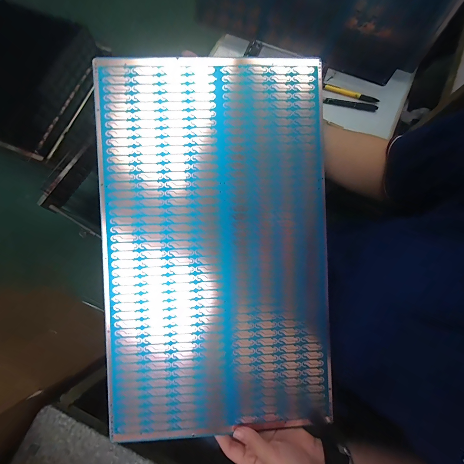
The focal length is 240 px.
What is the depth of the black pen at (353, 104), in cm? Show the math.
Edge pixels: (323, 100), (377, 109)
True size parallel to the image plane ≈ 12.7 cm
Size in the image = √((377 - 323)² + (109 - 100)²) = 55 px
Distance = focal length × true size / size in the image = 240 × 12.7 / 55 = 55.4 cm
